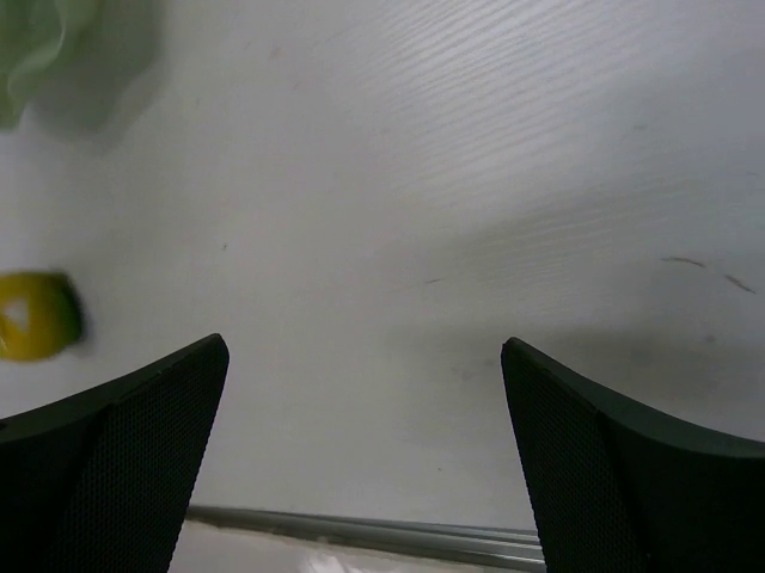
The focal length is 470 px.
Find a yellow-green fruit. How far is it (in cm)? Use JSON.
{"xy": [41, 316], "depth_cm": 36.6}
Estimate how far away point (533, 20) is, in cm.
19.1
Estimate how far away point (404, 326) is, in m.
0.262
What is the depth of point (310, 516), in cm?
34.5
